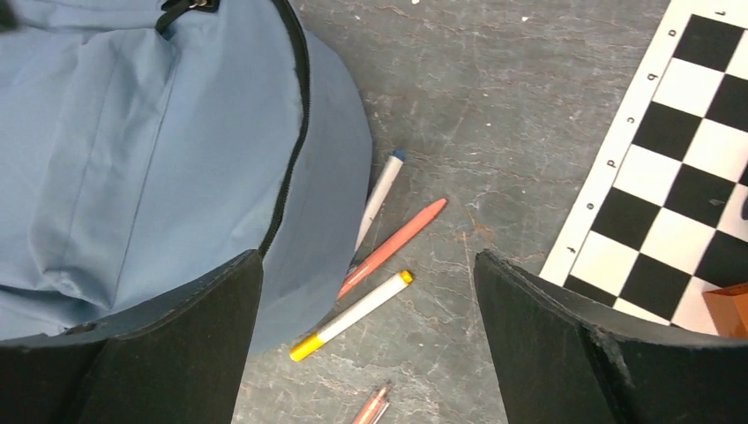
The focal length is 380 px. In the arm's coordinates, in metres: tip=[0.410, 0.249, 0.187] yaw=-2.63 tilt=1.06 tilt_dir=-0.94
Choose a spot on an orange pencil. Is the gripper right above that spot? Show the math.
Orange pencil: at (406, 233)
Spot straight below the gripper: (413, 265)
Gap right in the picture: about -0.006 m
Gap up in the picture: about 0.026 m
Picture right, in the arm's axes = (cos(yaw), sin(yaw)) = (cos(-2.63), sin(-2.63)) = (-0.872, -0.490)
Picture up, in the arm's axes = (-sin(yaw), cos(yaw)) = (0.490, -0.872)
Move = gap right * picture right + gap up * picture up = -0.006 * (-0.872, -0.490) + 0.026 * (0.490, -0.872) = (0.018, -0.020) m
Target = tip + move = (0.410, 0.249) + (0.018, -0.020) = (0.428, 0.229) m
Distance to move = sqrt(0.018^2 + (-0.020)^2) = 0.027 m
Lined up (within 0.02 m)? 0.027 >= 0.02, so no
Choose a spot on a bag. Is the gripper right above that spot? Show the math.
Bag: at (185, 141)
Spot straight below the gripper: (413, 265)
Gap right in the picture: about -0.175 m
Gap up in the picture: about 0.097 m
Picture right, in the arm's axes = (cos(yaw), sin(yaw)) = (cos(-2.63), sin(-2.63)) = (-0.872, -0.490)
Picture up, in the arm's axes = (-sin(yaw), cos(yaw)) = (0.490, -0.872)
Move = gap right * picture right + gap up * picture up = -0.175 * (-0.872, -0.490) + 0.097 * (0.490, -0.872) = (0.200, 0.001) m
Target = tip + move = (0.410, 0.249) + (0.200, 0.001) = (0.610, 0.250) m
Distance to move = sqrt(0.200^2 + 0.001^2) = 0.200 m
Lined up (within 0.02 m)? 0.200 >= 0.02, so no
